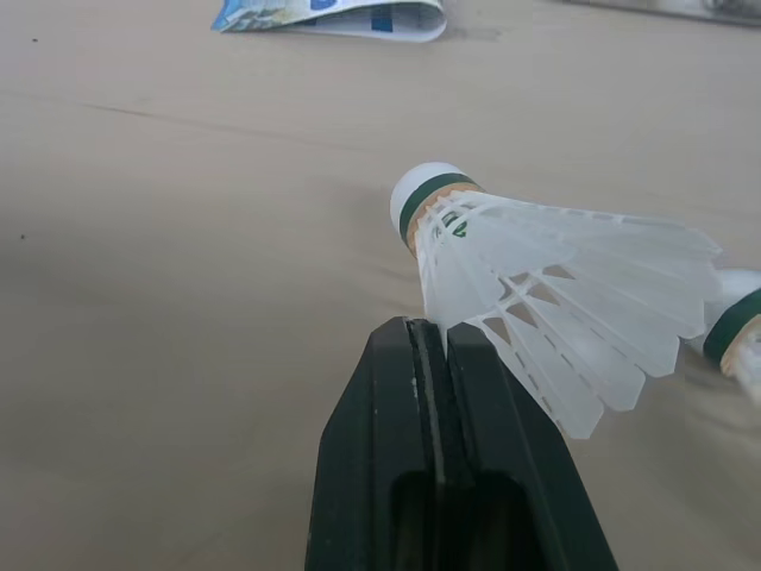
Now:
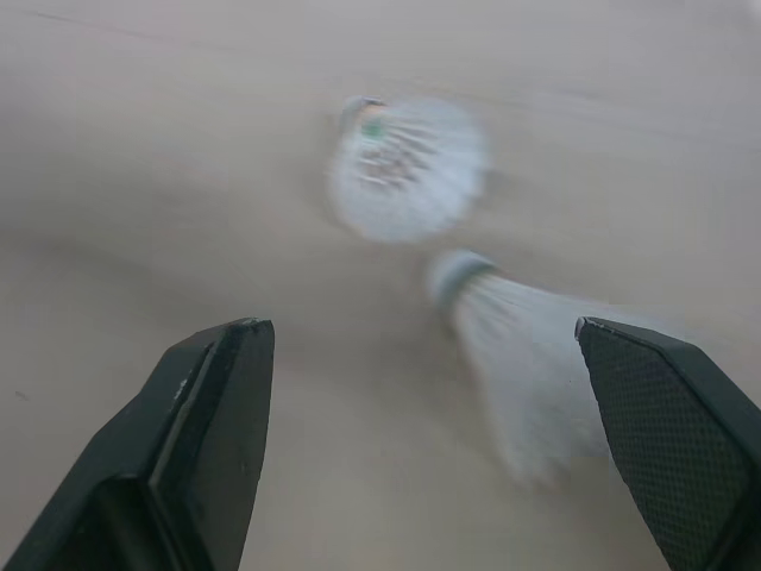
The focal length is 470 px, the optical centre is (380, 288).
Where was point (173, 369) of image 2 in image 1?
on the gripper
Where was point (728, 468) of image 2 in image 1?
on the gripper
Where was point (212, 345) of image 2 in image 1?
on the gripper
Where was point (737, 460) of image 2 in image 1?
on the gripper
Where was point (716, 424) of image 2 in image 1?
on the gripper
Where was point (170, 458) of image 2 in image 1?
on the gripper
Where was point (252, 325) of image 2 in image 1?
on the gripper
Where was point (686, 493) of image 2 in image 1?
on the gripper
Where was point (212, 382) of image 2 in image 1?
on the gripper
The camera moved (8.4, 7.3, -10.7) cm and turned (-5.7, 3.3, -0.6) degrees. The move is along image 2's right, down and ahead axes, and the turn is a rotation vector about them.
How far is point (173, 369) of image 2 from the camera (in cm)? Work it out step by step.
Same point in image 1: it moves with the camera, so can't triangulate
Depth by eye ≈ 6.9 cm
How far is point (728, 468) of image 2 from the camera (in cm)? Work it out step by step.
Same point in image 1: it moves with the camera, so can't triangulate
Depth by eye ≈ 5.9 cm
